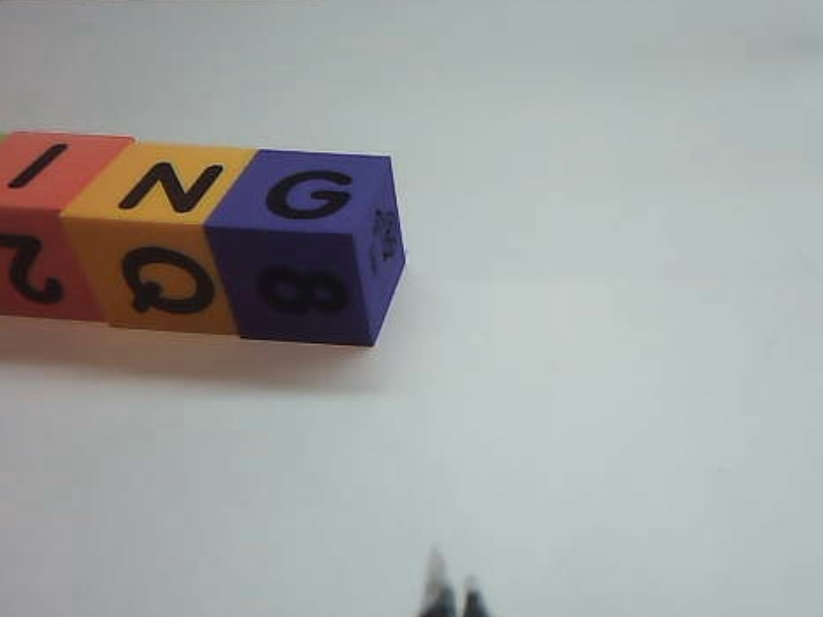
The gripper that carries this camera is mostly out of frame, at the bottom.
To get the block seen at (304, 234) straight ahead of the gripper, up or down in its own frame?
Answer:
Down
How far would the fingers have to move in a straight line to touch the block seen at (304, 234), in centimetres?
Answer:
About 19.1 cm
